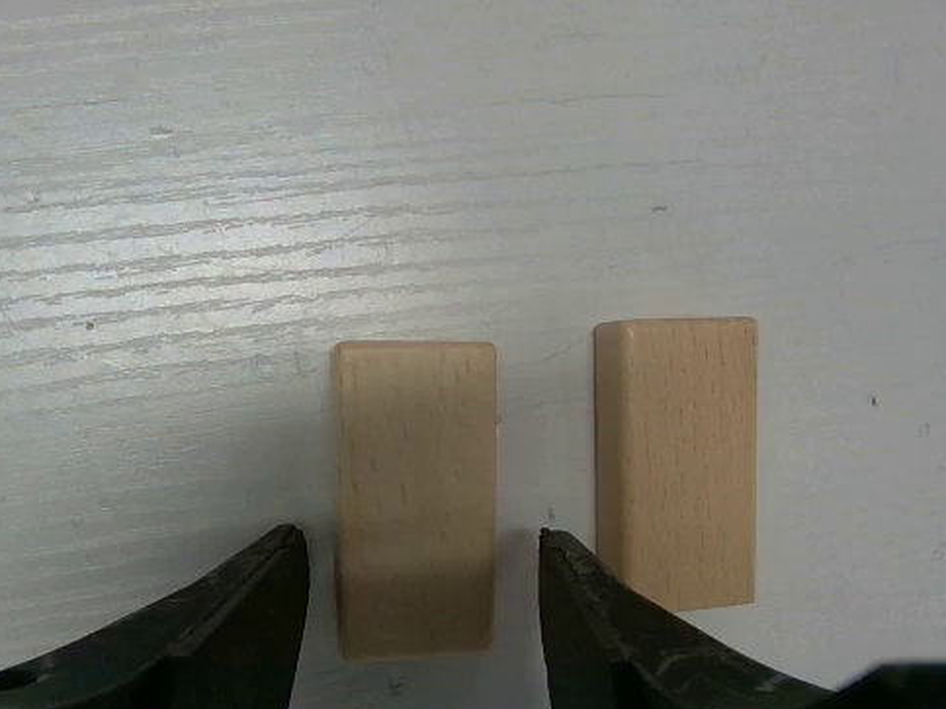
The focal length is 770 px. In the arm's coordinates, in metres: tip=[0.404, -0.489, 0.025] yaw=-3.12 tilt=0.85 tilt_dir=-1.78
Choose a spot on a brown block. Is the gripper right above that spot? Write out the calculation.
Brown block: at (677, 379)
Where the gripper would land: (419, 546)
Offset right in the image ≈ 0.050 m
Offset up in the image ≈ 0.032 m
Image right, in the arm's axes = (cos(yaw), sin(yaw)) = (cos(-3.12), sin(-3.12)) = (-1.000, -0.022)
Image up, in the arm's axes = (-sin(yaw), cos(yaw)) = (0.022, -1.000)
Move = offset right * image right + offset up * image up = 0.050 * (-1.000, -0.022) + 0.032 * (0.022, -1.000) = (-0.049, -0.033) m
Target = tip + move = (0.404, -0.489) + (-0.049, -0.033) = (0.355, -0.522) m
Distance to move = sqrt((-0.049)^2 + (-0.033)^2) = 0.059 m
Lined up (within 0.02 m)? 0.059 >= 0.02, so no
